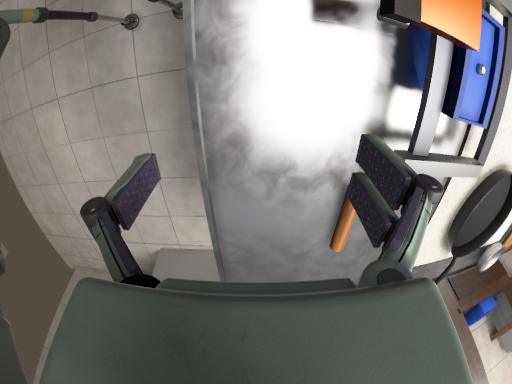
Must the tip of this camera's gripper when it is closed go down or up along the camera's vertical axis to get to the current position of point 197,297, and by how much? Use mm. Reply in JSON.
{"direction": "down", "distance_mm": 36}

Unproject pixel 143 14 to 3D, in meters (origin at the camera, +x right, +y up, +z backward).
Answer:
(-0.606, 0.955, -0.828)

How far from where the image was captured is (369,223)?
109mm

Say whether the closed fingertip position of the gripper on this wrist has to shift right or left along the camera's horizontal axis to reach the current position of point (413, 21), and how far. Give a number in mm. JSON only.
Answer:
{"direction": "right", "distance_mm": 137}

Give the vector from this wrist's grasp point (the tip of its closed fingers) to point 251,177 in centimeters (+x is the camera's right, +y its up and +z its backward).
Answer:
(-0.9, 1.1, -29.1)

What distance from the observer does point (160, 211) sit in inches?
64.25

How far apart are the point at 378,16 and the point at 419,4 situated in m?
0.063

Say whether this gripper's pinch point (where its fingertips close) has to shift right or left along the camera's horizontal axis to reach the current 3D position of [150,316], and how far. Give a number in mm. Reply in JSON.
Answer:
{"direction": "left", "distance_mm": 19}

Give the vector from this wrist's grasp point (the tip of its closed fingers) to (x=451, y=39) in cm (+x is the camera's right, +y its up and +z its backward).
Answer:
(23.2, 16.5, -1.8)

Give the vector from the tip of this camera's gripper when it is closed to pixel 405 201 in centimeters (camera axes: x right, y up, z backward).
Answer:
(6.6, -2.0, 4.5)

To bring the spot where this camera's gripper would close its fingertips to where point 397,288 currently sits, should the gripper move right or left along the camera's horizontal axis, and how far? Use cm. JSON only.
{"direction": "right", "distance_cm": 2.9}

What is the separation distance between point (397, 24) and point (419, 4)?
5.6 cm

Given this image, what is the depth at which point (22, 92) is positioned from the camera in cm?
91.7

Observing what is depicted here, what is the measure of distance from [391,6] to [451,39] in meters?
0.126

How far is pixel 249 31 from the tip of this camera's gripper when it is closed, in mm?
259

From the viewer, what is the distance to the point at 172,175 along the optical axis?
144.6cm

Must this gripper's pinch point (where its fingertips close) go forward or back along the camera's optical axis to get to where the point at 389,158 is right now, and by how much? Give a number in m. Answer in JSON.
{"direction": "back", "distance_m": 0.038}

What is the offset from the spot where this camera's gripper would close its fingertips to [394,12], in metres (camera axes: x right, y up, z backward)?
(0.113, 0.130, 0.014)

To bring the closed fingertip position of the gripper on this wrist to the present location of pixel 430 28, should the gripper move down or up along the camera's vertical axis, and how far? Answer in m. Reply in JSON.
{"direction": "up", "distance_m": 0.162}

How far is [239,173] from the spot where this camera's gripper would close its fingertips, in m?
0.287
